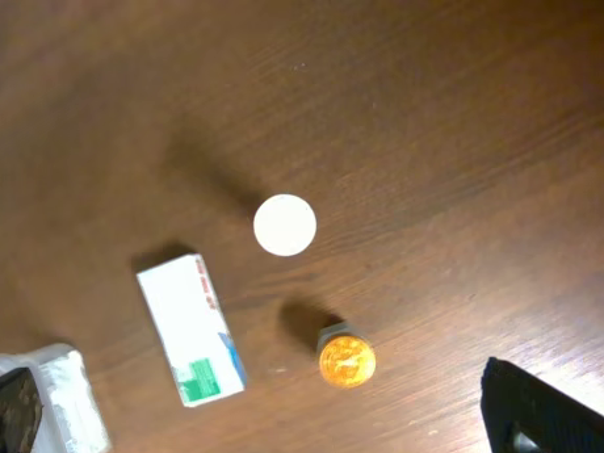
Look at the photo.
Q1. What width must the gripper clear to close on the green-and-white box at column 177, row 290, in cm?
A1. 5.4 centimeters

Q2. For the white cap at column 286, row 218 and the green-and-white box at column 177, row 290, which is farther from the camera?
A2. The green-and-white box

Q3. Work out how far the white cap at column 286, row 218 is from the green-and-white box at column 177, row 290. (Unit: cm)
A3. 15.3 centimeters

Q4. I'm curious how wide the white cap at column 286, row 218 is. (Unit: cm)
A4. 3.5 centimeters

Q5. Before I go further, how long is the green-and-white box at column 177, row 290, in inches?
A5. 4.7 inches

